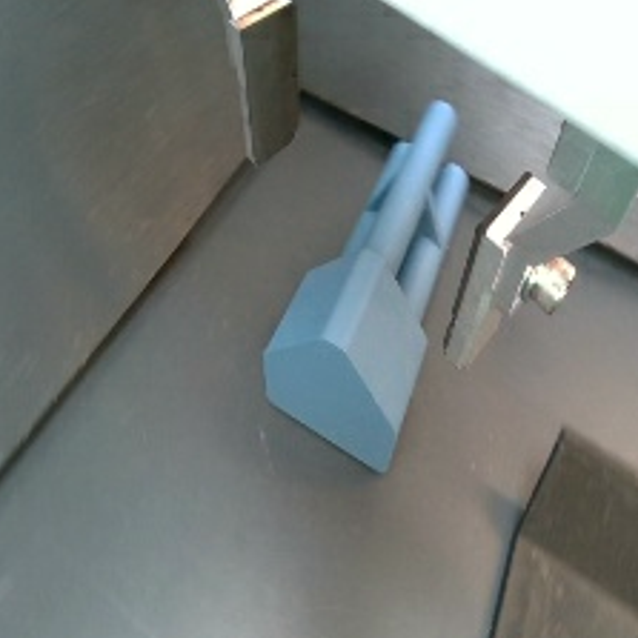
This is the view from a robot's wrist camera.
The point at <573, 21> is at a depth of 6.1 centimeters.
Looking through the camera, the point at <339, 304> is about 17.6 centimeters away.
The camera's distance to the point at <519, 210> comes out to 10.6 centimeters.
